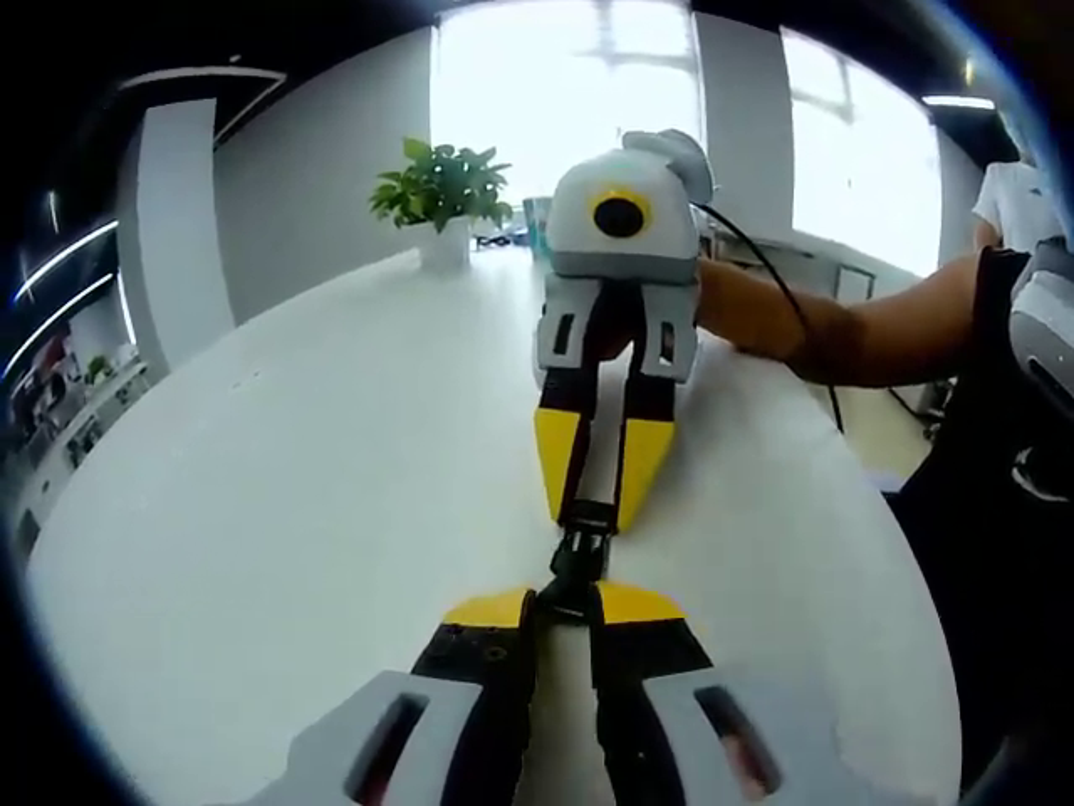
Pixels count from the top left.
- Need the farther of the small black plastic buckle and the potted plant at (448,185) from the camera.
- the potted plant
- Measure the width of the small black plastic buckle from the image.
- about 20 mm
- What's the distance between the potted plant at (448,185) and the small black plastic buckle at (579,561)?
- about 862 mm
